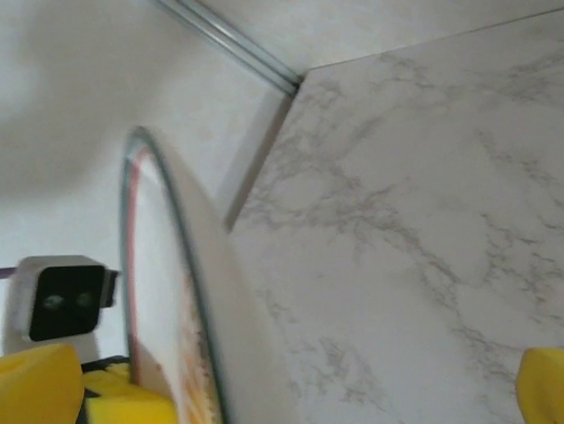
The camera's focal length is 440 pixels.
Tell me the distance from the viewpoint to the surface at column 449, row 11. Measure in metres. Approximately 0.409 m.
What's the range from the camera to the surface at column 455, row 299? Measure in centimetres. It's about 31.6 cm away.
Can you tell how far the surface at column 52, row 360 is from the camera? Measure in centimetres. Around 8.6 cm.
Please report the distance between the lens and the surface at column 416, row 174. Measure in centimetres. I'd estimate 40.0 cm.
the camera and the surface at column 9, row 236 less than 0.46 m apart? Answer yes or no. no
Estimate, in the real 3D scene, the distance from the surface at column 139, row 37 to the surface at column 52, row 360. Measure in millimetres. Looks like 629 mm.
